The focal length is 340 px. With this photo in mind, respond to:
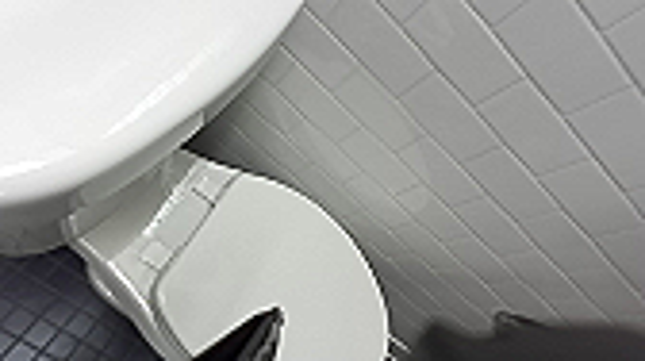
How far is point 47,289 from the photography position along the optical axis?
776 millimetres

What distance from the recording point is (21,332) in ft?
2.383

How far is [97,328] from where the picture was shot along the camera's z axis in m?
0.802

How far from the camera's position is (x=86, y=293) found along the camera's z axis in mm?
800

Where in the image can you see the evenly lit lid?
(278,259)

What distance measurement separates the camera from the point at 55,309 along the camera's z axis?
77.2 cm
